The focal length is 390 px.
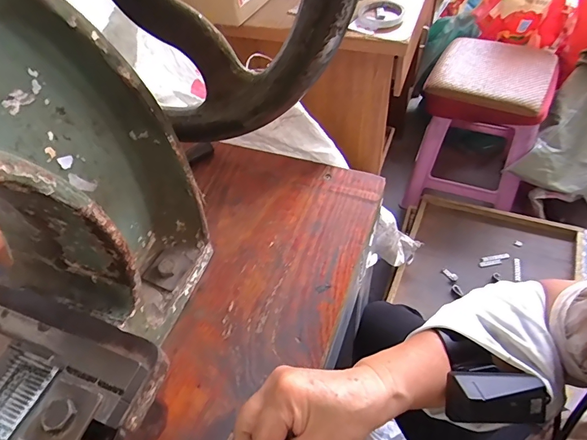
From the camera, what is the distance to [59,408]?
0.254 m

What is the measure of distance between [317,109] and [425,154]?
0.504m

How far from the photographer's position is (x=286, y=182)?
0.506 meters

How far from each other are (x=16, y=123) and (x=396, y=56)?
664 mm

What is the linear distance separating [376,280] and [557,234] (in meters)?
0.502

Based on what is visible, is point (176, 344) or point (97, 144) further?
point (176, 344)

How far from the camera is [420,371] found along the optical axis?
0.970ft

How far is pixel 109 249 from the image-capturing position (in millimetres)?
294

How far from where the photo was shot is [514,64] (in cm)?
109.3

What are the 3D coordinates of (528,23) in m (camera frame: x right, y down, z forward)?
(0.788, -0.661, 1.320)

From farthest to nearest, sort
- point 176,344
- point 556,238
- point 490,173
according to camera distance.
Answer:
point 490,173, point 556,238, point 176,344

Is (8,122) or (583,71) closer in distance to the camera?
(8,122)

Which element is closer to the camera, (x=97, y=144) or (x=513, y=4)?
(x=97, y=144)

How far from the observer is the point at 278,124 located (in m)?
0.453

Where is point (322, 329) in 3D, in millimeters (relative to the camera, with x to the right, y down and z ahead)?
(28, 106, 382)

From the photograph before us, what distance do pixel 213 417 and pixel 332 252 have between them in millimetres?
200

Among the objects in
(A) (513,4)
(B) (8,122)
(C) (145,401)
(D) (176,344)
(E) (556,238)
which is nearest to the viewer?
(B) (8,122)

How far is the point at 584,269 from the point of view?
3.266 feet

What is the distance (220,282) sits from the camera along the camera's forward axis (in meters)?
0.424

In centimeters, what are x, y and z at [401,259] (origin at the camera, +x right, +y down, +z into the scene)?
(27.3, 10.1, 99.3)

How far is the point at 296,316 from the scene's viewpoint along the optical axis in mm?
390

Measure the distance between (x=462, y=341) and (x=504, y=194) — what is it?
3.434ft

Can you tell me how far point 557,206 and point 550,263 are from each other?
0.260 meters
